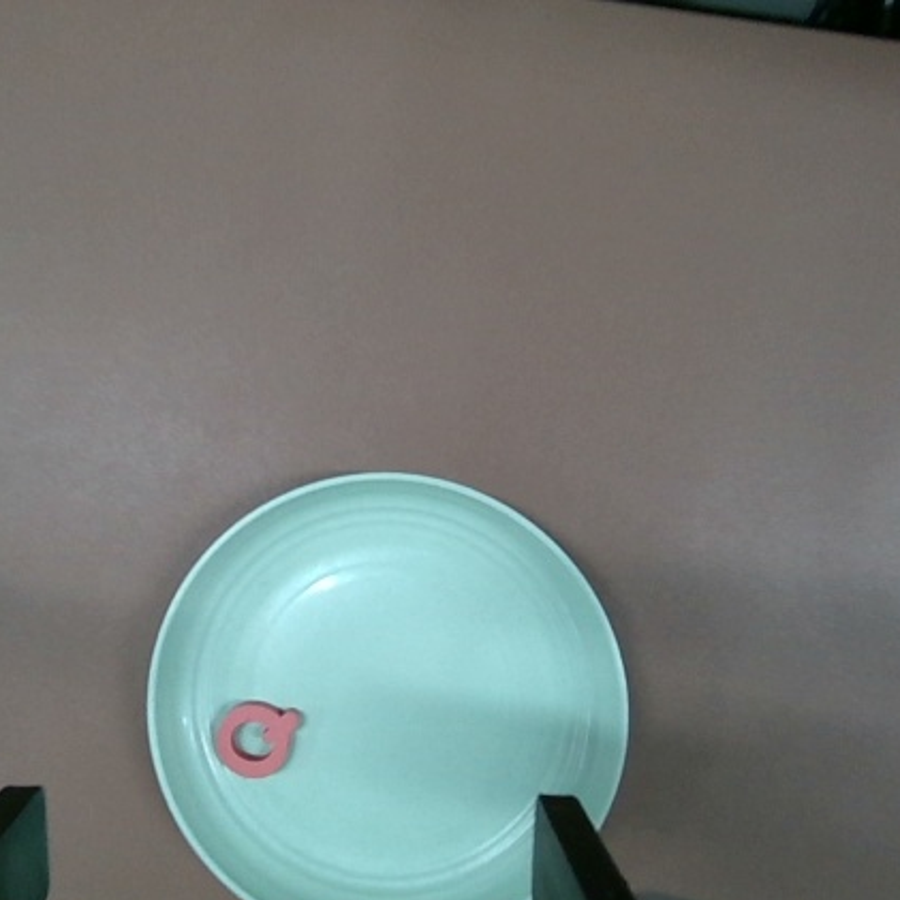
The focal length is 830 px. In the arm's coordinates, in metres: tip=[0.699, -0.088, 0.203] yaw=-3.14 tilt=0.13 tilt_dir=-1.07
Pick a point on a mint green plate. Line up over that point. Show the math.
Mint green plate: at (388, 706)
Spot straight below the gripper: (352, 675)
Gap right in the image ≈ 0.015 m
Gap up in the image ≈ -0.014 m
Image right, in the arm's axes = (cos(yaw), sin(yaw)) = (cos(-3.14), sin(-3.14)) = (-1.000, -0.002)
Image up, in the arm's axes = (-sin(yaw), cos(yaw)) = (0.002, -1.000)
Move = gap right × image right + gap up × image up = 0.015 × (-1.000, -0.002) + (-0.014) × (0.002, -1.000) = (-0.015, 0.014) m
New position = tip + move = (0.699, -0.088) + (-0.015, 0.014) = (0.684, -0.074) m
Length of the move = √((-0.015)² + 0.014²) = 0.021 m
Already lined up (within 0.02 m)? 0.021 ≥ 0.02, so no
